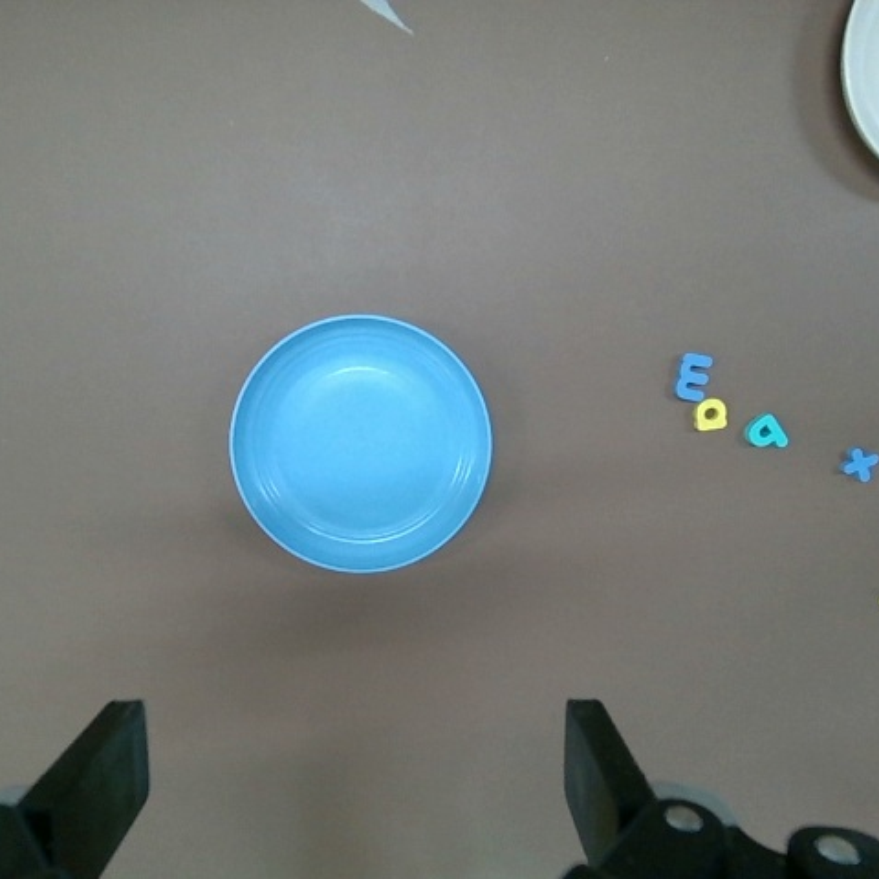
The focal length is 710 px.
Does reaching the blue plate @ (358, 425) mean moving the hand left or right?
left
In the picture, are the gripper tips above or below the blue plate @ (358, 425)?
below
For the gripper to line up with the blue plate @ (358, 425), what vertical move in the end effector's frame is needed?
up 4.5 centimeters
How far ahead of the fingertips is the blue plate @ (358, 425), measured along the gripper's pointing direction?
39.3 centimeters
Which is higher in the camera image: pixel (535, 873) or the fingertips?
the fingertips
